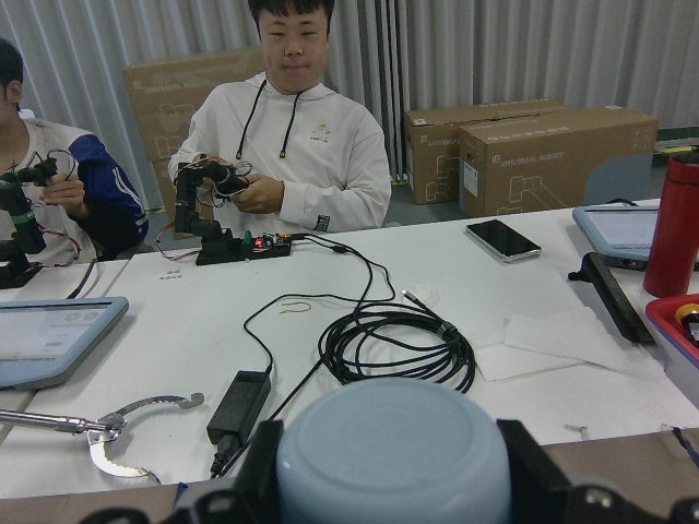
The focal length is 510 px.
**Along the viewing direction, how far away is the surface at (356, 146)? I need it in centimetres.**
Approx. 136 cm

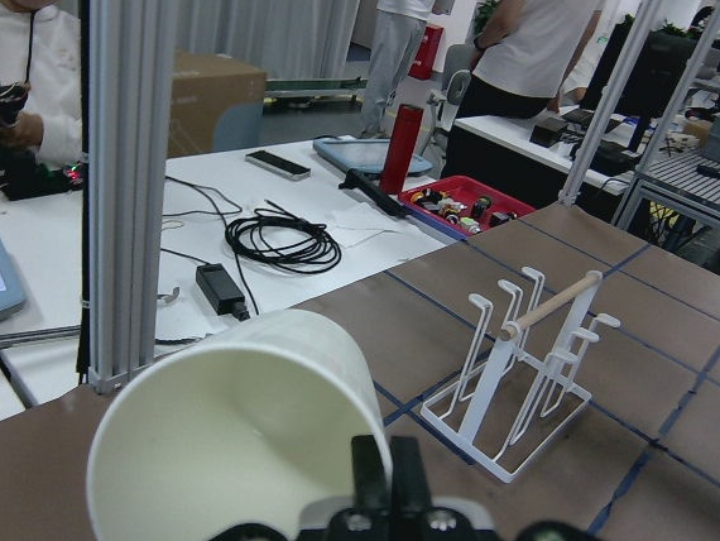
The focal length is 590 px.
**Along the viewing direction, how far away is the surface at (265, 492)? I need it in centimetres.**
Approx. 21 cm

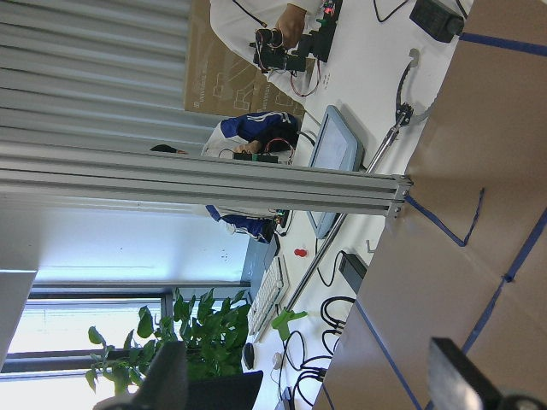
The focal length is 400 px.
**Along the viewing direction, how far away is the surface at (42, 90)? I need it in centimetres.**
Approx. 307 cm

